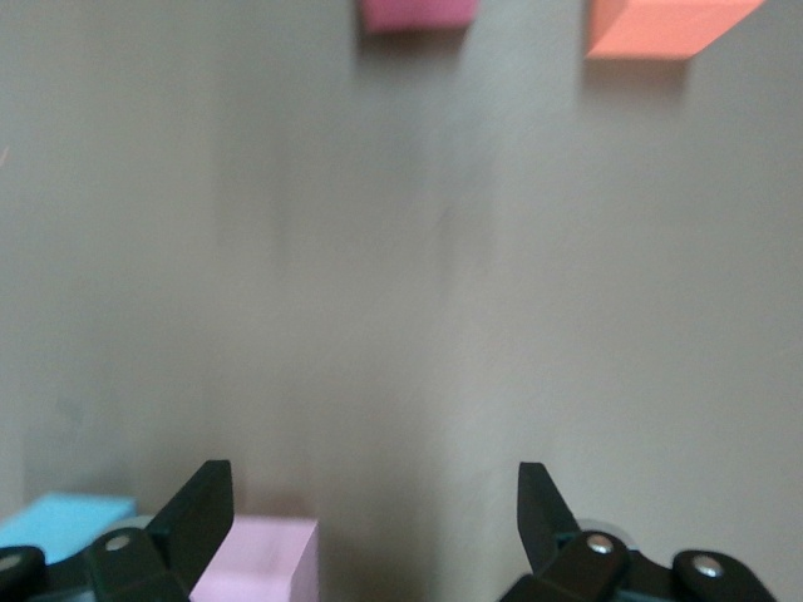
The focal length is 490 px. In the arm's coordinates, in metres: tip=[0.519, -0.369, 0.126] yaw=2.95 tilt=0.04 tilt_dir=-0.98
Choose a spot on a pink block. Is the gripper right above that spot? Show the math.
Pink block: pixel (257, 557)
Where the gripper would land: (395, 395)
Offset right in the picture ≈ -0.077 m
Offset up in the picture ≈ -0.081 m
Picture right, in the arm's axes = (cos(yaw), sin(yaw)) = (cos(2.95), sin(2.95)) = (-0.982, 0.190)
Picture up, in the arm's axes = (-sin(yaw), cos(yaw)) = (-0.190, -0.982)
Move = offset right × picture right + offset up × picture up = -0.077 × (-0.982, 0.190) + (-0.081) × (-0.190, -0.982) = (0.091, 0.065) m
New position = tip + move = (0.519, -0.369) + (0.091, 0.065) = (0.610, -0.304) m
Length of the move = √(0.091² + 0.065²) = 0.112 m
Lined up (within 0.02 m)? 0.112 ≥ 0.02, so no
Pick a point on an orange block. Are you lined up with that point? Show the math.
Orange block: pixel (665, 25)
Where the gripper would land: (395, 395)
Offset right in the picture ≈ 0.144 m
Offset up in the picture ≈ 0.197 m
Picture right, in the arm's axes = (cos(yaw), sin(yaw)) = (cos(2.95), sin(2.95)) = (-0.982, 0.190)
Picture up, in the arm's axes = (-sin(yaw), cos(yaw)) = (-0.190, -0.982)
Move = offset right × picture right + offset up × picture up = 0.144 × (-0.982, 0.190) + 0.197 × (-0.190, -0.982) = (-0.179, -0.166) m
New position = tip + move = (0.519, -0.369) + (-0.179, -0.166) = (0.340, -0.535) m
Length of the move = √((-0.179)² + (-0.166)²) = 0.244 m
Lined up (within 0.02 m)? 0.244 ≥ 0.02, so no
